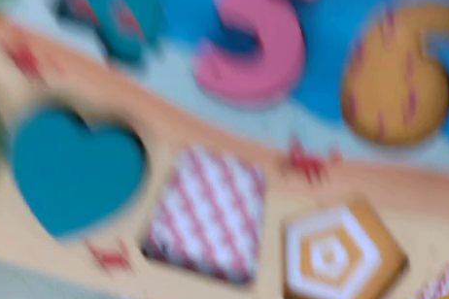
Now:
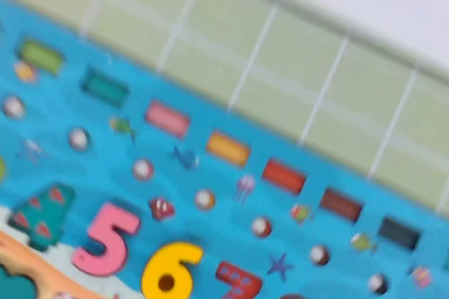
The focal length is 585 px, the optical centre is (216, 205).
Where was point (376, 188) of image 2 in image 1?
out of view
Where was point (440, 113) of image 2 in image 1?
out of view
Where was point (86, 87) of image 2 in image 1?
out of view
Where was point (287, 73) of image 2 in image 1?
out of view
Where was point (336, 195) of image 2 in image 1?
out of view
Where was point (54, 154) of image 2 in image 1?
out of view
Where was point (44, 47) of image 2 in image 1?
out of view
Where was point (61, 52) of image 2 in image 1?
out of view
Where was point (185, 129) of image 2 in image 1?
out of view
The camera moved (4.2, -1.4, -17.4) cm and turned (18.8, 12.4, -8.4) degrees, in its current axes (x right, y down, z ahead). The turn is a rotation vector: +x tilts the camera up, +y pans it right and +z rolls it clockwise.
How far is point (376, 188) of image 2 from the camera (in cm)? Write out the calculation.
In image 1: out of view, so can't triangulate
Depth ≈ 38.0 cm
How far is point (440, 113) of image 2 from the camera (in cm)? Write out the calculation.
In image 1: out of view, so can't triangulate
Depth ≈ 40.3 cm
